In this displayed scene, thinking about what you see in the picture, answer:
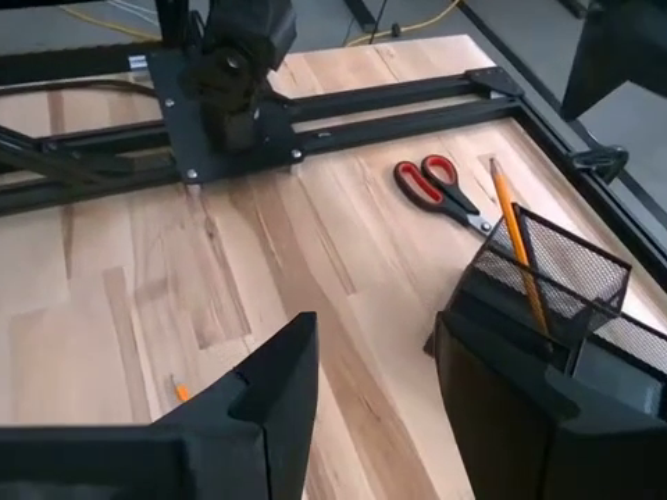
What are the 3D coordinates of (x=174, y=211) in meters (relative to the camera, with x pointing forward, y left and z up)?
(0.433, 0.152, 0.036)

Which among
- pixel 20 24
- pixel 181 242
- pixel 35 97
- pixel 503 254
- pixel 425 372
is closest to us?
pixel 503 254

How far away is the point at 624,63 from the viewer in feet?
0.850

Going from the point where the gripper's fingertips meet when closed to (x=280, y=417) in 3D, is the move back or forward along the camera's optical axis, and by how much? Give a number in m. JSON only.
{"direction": "back", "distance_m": 0.043}

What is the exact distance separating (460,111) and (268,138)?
24.8 centimetres

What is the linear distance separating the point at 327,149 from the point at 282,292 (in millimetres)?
183

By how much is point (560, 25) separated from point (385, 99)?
2467 millimetres

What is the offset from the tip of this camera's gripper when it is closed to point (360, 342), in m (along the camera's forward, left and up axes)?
(0.273, -0.011, -0.059)

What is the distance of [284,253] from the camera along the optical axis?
422 mm

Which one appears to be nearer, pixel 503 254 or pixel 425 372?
pixel 503 254

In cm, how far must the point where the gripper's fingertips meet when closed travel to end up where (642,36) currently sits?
24.8

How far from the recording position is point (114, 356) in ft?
1.144

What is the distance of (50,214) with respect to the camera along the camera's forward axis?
41.4cm

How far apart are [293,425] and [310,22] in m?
2.333

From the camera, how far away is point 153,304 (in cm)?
37.7

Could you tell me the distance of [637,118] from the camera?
206.3 cm

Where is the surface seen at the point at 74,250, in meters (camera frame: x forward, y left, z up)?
(0.396, 0.227, -0.001)

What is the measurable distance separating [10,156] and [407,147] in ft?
1.263

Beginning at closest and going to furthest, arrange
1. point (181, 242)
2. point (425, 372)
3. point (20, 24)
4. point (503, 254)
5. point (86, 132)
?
1. point (503, 254)
2. point (425, 372)
3. point (181, 242)
4. point (86, 132)
5. point (20, 24)

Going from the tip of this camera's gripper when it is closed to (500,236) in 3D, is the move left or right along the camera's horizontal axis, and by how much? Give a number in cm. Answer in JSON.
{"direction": "right", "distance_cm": 11.8}

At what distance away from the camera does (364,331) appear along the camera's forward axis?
1.274 feet

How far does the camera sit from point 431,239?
1.492ft

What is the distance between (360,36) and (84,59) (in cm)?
182.3

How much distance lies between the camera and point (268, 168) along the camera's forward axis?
453 mm

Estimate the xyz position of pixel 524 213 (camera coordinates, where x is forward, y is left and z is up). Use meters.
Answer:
(0.354, -0.151, 0.029)

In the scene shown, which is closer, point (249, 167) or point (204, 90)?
point (204, 90)

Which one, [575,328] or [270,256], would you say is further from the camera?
[270,256]
